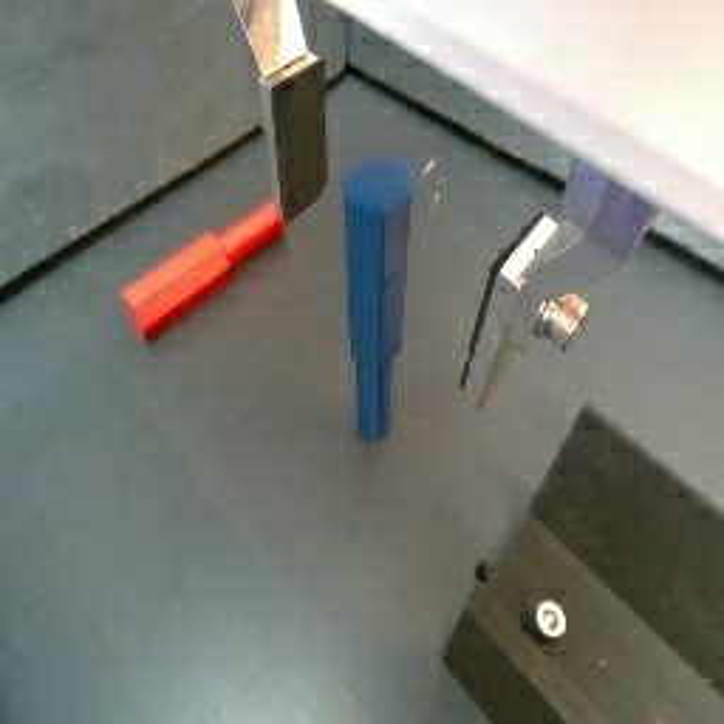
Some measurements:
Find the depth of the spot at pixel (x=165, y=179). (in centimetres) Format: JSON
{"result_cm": 30.3}
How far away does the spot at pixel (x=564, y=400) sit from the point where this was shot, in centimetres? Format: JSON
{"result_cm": 21.8}
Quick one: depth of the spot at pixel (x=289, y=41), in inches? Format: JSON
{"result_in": 4.6}
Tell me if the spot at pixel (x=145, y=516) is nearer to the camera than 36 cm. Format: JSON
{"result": true}
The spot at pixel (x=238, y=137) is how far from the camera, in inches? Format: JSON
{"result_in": 13.1}
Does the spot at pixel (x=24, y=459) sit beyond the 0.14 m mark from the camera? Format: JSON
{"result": true}
